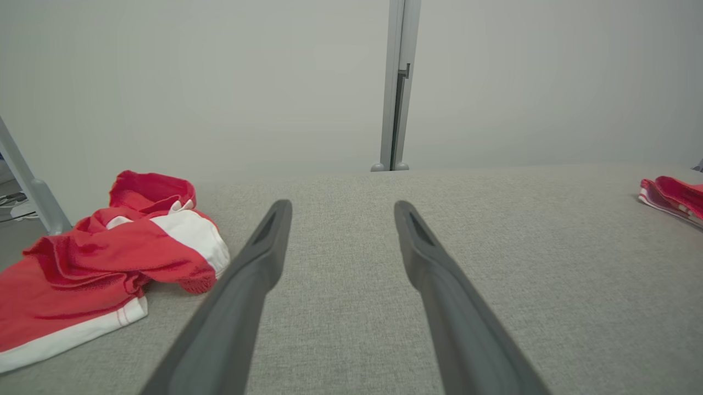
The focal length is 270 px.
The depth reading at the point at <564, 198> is 13.9 inches.
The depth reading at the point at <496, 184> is 15.6 inches.
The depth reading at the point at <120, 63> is 23.2 inches.
